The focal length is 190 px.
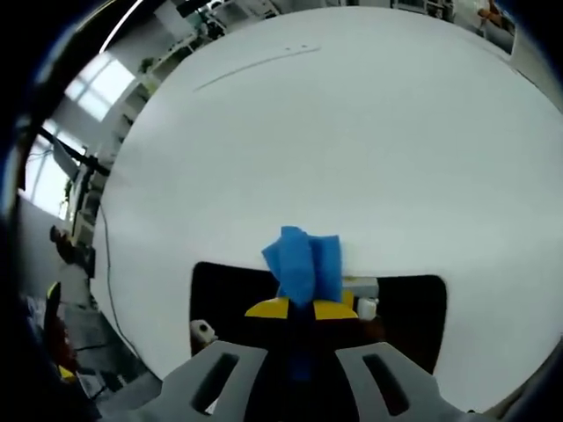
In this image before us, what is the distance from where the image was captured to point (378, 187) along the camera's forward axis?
143mm

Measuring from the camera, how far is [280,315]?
0.082m

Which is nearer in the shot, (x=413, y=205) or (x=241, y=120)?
(x=413, y=205)

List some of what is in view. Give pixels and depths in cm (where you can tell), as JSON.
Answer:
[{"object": "blue cleaning cloth", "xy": [303, 262], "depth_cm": 10.8}, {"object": "mirror", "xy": [413, 308]}]

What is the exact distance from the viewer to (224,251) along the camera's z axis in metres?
0.168

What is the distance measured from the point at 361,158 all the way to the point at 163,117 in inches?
19.17

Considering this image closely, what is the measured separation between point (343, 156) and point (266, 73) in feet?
0.753

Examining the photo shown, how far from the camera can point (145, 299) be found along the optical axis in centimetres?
18.8

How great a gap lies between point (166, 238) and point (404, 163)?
28.2 cm

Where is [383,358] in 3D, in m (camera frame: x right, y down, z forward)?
(0.035, 0.054, 0.048)

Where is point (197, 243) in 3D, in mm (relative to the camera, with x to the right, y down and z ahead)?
(-102, 31, 182)

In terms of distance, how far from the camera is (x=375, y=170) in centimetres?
14.8

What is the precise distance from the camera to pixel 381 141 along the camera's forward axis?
15.3cm

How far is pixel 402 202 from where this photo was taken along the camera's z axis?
5.23 inches

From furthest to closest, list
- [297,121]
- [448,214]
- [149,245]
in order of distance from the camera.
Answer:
[149,245] → [297,121] → [448,214]

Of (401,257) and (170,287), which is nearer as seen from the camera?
(401,257)

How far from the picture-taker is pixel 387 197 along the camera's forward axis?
138mm

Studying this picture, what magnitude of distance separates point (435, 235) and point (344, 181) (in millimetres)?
91
